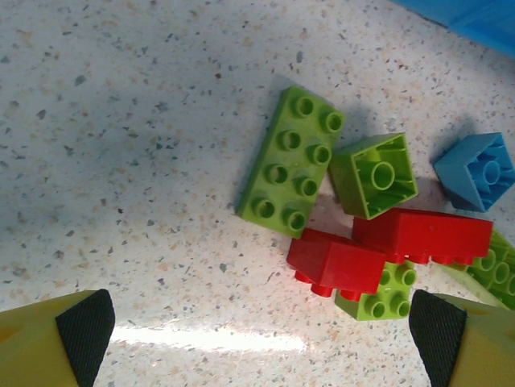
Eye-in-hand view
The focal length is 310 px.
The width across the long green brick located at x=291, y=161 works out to 32 millimetres.
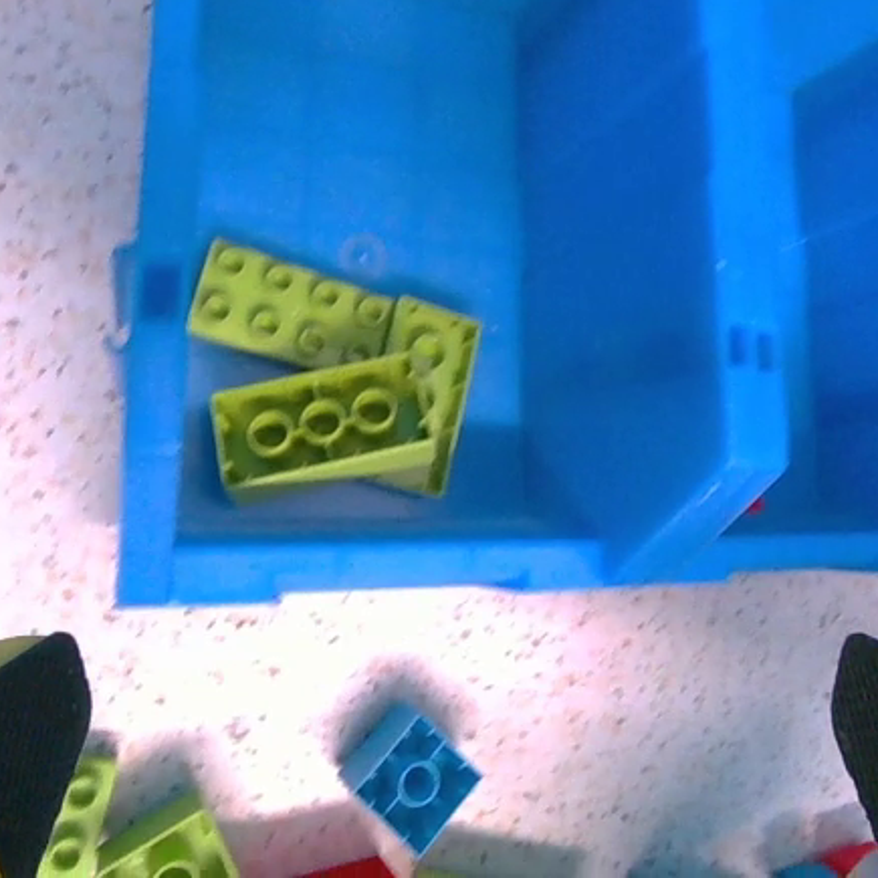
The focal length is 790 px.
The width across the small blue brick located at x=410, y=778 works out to 37 millimetres.
